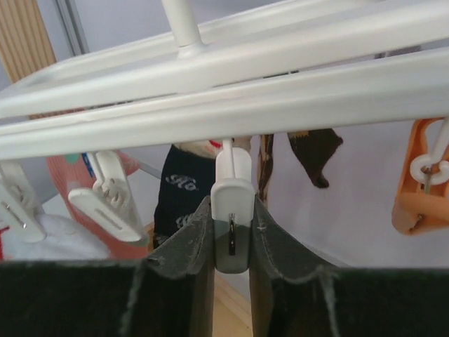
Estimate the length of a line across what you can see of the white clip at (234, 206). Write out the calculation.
Actual size ≈ 1.6 cm
Opposite edges: (211, 206), (253, 206)
Apparent size = 253 - 211 = 42 px
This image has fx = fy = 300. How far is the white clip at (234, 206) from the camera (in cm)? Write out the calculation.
Depth = focal length × actual size / apparent size = 300 × 1.6 / 42 = 11.4 cm
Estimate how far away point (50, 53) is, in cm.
30.7
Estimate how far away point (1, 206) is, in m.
0.185
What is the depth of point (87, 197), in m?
0.171
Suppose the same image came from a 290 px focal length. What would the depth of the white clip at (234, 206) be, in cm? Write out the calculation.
Depth = focal length × actual size / apparent size = 290 × 1.6 / 42 = 11.0 cm
